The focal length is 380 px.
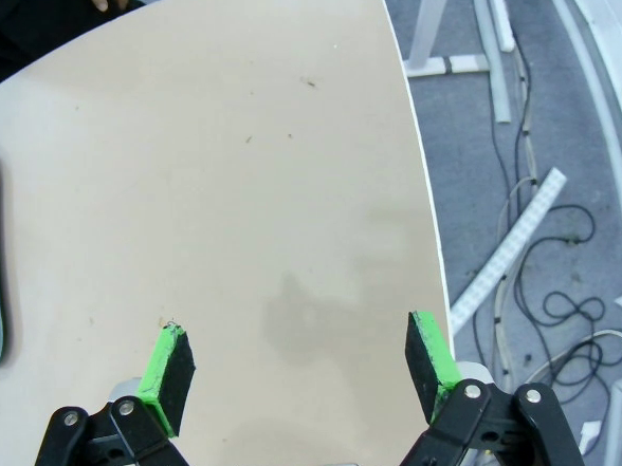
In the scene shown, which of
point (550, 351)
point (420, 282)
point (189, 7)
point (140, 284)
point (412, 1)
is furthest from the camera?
point (412, 1)

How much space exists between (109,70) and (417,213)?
1.085 ft

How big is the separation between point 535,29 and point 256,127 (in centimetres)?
134.9

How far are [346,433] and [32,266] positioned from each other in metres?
0.339

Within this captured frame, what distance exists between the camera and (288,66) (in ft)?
0.975

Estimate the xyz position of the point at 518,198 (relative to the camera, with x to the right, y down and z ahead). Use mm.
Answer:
(628, -109, 1045)

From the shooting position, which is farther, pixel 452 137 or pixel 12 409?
pixel 452 137

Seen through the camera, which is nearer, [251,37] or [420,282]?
[420,282]

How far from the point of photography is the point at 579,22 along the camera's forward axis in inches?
41.90

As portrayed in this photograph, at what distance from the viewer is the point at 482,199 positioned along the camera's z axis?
3.496 feet

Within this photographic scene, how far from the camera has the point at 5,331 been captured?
1.053 ft

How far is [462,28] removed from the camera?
3.734 feet

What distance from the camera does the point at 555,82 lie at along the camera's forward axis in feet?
3.477

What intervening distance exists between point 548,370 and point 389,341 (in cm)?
102.9

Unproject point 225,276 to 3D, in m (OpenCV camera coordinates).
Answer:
(-0.064, 0.032, 0.282)

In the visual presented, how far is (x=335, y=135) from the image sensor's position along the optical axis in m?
0.282

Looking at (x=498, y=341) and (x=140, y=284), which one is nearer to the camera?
(x=140, y=284)

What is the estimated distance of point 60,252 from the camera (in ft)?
1.035

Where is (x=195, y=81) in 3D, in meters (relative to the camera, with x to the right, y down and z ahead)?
(-0.102, -0.134, 0.311)

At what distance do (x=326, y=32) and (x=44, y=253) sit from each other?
337 mm

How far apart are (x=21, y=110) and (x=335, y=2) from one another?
1.263 feet

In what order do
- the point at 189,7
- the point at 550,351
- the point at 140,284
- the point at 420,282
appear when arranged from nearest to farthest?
the point at 420,282 < the point at 140,284 < the point at 189,7 < the point at 550,351

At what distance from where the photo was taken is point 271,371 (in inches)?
10.45
